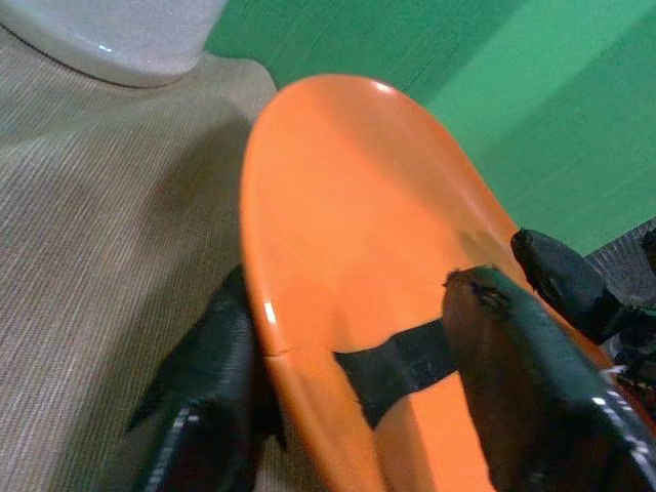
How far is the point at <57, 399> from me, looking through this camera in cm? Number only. 9.2
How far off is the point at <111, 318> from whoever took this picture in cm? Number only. 10.9
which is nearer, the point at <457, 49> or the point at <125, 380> point at <125, 380>
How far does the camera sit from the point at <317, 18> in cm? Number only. 27.5
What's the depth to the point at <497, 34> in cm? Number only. 29.4
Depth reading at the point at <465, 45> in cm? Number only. 29.7
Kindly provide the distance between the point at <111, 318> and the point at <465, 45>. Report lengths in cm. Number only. 29.2
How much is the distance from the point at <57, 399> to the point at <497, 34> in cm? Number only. 32.6
